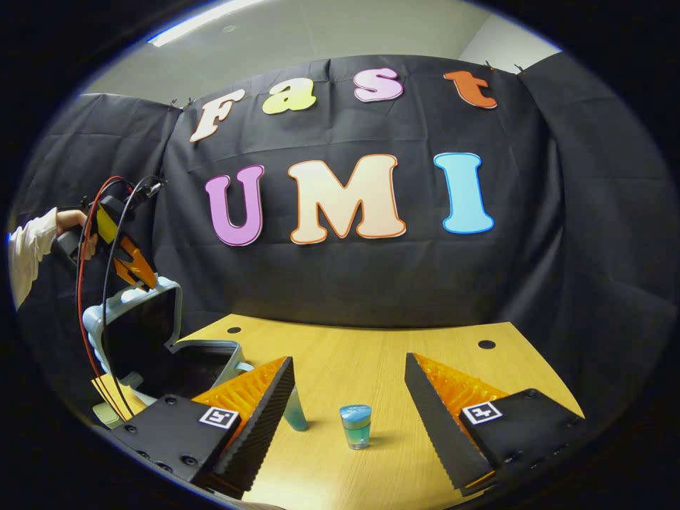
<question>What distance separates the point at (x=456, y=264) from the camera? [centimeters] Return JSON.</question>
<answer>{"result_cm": 62.3}</answer>
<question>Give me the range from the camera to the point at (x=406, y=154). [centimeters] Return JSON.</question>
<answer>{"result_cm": 65.5}</answer>
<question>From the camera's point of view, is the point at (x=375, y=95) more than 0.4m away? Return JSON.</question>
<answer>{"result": true}</answer>
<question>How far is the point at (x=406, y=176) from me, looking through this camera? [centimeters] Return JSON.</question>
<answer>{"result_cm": 65.5}</answer>
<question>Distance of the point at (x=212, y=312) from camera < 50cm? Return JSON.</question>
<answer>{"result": false}</answer>
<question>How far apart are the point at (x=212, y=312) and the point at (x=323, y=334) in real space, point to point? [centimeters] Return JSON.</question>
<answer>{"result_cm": 52.9}</answer>
